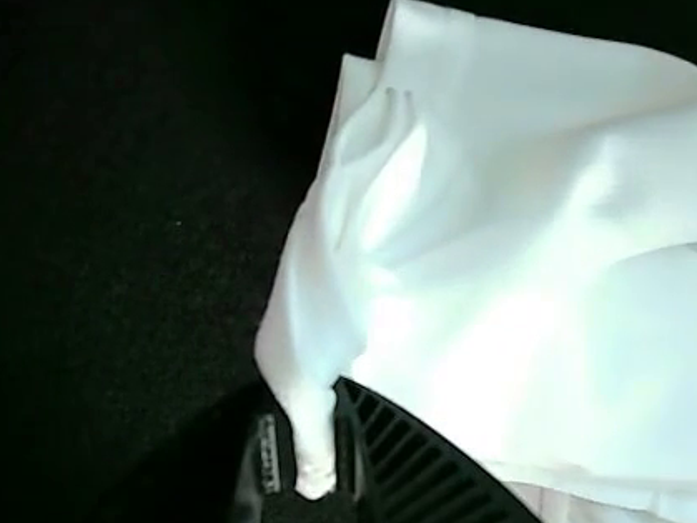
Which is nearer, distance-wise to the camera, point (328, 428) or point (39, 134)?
point (328, 428)

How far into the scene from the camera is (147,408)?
0.210 meters

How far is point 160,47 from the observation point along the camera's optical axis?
7.70 inches

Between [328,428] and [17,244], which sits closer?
[328,428]

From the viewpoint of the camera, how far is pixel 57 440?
216mm

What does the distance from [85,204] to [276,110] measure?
0.057m

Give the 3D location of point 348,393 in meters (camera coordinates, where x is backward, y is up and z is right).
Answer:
(-0.132, -0.023, 0.000)

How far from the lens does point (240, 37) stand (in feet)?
0.633

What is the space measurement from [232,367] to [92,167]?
2.50 inches

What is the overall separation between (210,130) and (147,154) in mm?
18

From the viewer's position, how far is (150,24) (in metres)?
0.195

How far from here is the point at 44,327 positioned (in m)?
0.211

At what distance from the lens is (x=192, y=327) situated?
0.673 feet

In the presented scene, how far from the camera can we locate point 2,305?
0.692ft

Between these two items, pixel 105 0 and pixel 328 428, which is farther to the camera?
pixel 105 0

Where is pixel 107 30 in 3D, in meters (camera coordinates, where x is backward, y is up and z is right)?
(-0.197, 0.057, -0.060)

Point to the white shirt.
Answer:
(594, 268)

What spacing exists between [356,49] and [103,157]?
0.071 metres
